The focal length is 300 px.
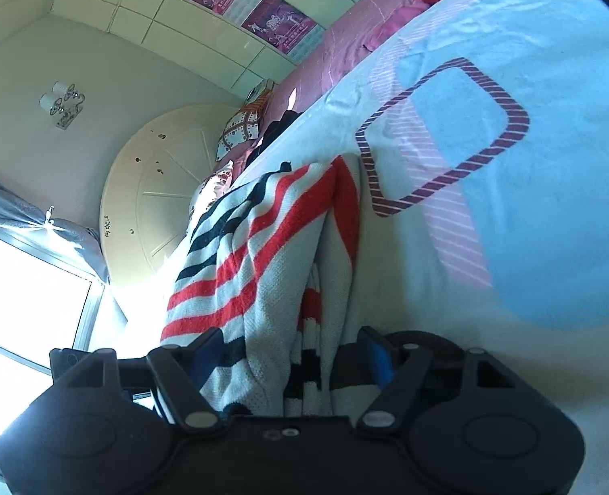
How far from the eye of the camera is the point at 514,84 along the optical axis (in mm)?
112

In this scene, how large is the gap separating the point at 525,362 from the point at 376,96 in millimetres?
215

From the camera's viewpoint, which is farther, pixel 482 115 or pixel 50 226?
pixel 50 226

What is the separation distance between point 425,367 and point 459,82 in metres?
0.164

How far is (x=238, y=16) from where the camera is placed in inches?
67.83

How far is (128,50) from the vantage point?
68.58 inches

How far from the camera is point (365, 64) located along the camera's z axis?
10.09 inches

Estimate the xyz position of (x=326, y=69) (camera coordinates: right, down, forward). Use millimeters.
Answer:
(92, -715, 1057)

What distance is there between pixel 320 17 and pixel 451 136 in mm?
2288

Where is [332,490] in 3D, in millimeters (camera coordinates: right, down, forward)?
(5, 42, 39)

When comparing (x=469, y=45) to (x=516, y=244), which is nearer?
(x=516, y=244)

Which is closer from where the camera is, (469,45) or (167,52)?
(469,45)

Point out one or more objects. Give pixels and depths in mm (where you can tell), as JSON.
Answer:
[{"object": "bright window", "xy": [21, 296]}, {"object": "round headboard", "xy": [162, 182], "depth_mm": 1554}]

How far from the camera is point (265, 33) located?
1863mm

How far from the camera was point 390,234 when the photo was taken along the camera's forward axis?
0.510 feet

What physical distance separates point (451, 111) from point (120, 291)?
143.8cm

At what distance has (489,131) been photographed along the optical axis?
0.120 m

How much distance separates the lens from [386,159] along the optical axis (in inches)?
7.15
